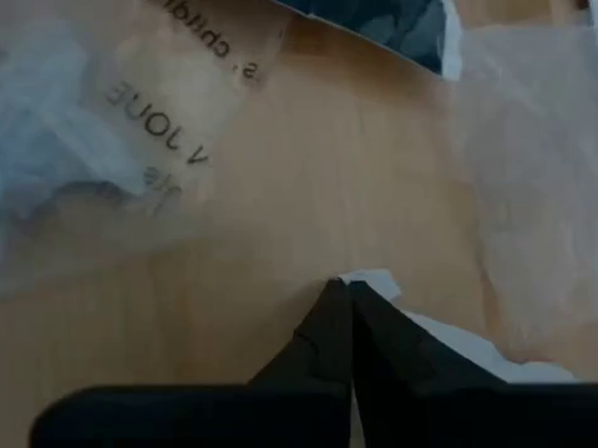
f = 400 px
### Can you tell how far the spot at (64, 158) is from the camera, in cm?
9.8

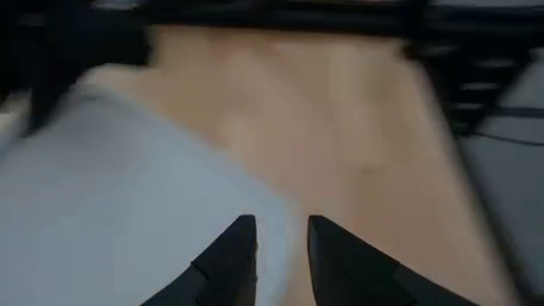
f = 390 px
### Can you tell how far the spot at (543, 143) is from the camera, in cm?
155.0

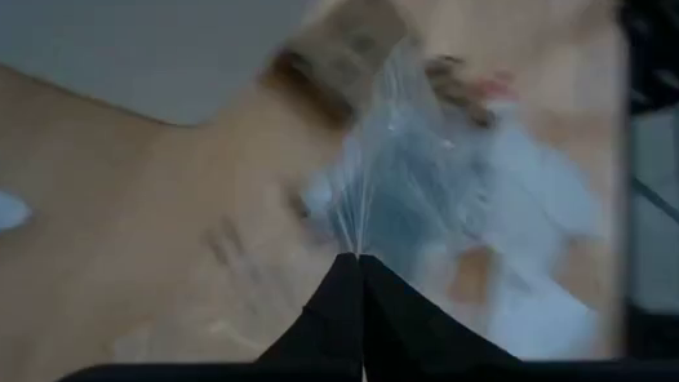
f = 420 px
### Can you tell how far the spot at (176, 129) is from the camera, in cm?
20.7

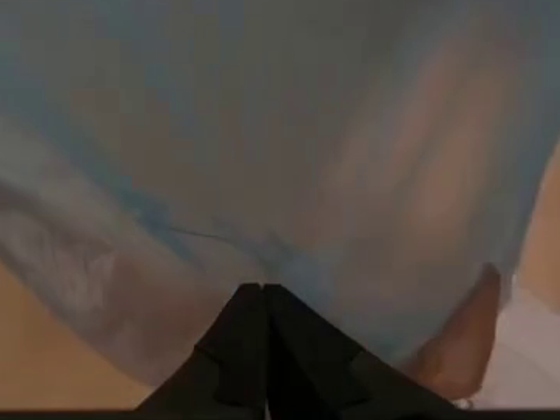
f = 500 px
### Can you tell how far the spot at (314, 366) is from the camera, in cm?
7.2

